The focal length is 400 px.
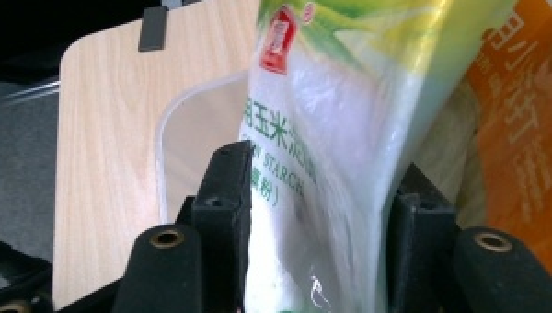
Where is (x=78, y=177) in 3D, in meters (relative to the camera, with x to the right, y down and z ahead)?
(-0.145, 0.015, 0.290)

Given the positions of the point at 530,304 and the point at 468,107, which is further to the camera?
the point at 468,107

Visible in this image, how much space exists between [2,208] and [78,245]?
0.961 metres

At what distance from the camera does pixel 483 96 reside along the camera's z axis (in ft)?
0.454

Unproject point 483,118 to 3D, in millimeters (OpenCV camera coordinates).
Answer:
(67, -12, 131)

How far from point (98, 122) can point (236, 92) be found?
6.33 inches

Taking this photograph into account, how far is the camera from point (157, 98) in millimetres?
304

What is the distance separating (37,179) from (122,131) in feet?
3.002

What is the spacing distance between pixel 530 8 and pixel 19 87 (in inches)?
53.50

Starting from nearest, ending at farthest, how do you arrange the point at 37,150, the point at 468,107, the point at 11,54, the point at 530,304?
the point at 530,304, the point at 468,107, the point at 11,54, the point at 37,150

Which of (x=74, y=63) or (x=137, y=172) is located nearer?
(x=137, y=172)

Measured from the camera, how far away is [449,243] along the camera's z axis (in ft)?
0.239

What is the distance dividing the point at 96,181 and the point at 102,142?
31mm

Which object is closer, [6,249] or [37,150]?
[6,249]

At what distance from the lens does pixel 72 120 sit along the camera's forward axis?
309 mm

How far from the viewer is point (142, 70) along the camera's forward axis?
1.037 feet

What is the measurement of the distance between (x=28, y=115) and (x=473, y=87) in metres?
1.265

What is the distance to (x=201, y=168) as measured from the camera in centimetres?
21.8

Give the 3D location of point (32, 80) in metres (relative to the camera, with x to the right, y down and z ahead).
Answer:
(-0.711, -0.223, 1.136)

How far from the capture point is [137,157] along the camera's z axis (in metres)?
0.288

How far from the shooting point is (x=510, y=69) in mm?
130

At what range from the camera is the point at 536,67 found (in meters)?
0.118

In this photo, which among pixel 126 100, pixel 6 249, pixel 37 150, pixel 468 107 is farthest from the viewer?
pixel 37 150
